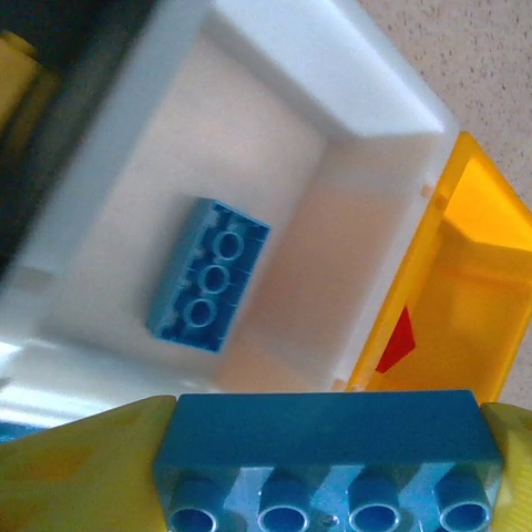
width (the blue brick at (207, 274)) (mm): 34
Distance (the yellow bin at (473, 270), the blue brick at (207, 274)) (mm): 177
